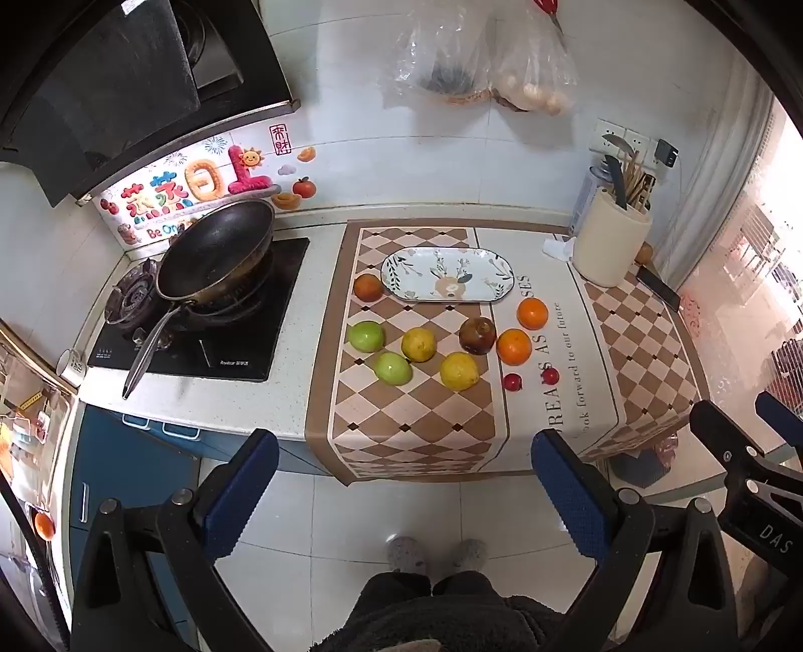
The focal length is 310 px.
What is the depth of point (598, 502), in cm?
6.4
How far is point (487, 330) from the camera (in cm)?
50.8
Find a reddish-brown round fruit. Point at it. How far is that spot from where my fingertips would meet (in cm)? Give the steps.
Where the fingertips would meet: pixel (402, 420), depth ≈ 13.1 cm
Reddish-brown round fruit: pixel (369, 287), depth ≈ 58.3 cm
Ahead = object depth - fingertip depth = 58.3 - 13.1 = 45.2 cm
Right of the fingertips ≈ -6.4 cm
Down from the fingertips ≈ -13.5 cm
Distance = √(ahead² + right² + down²) = √(45.2² + (-6.4)² + (-13.5)²) = 47.6 cm
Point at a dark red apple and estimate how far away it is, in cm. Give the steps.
Location: (477, 335)
Edges: (458, 336), (496, 336)
Apparent size = 496 - 458 = 38 px
True size ≈ 6.5 cm
Depth = focal length · true size / apparent size = 310 · 6.5 / 38 = 53.0 cm
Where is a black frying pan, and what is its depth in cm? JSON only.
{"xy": [216, 251], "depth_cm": 63.4}
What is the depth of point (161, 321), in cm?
42.6
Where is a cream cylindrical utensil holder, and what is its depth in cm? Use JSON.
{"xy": [610, 251], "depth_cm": 54.4}
